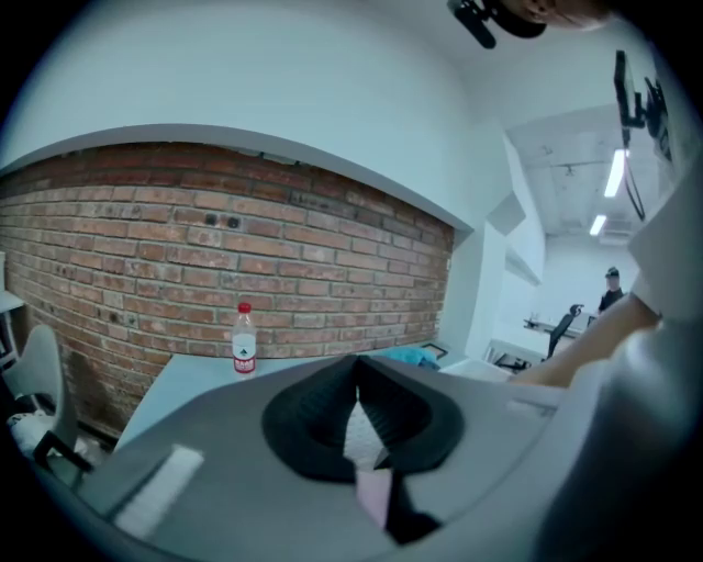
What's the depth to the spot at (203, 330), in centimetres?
Approx. 40.9 centimetres

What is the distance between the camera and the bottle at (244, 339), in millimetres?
Approx. 365 millimetres

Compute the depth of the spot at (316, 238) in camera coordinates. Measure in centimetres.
Approx. 54.9 centimetres

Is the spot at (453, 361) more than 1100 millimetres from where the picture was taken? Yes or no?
No

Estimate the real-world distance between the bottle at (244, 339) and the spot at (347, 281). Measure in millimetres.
Approx. 389 millimetres

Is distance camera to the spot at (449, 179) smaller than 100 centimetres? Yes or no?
Yes

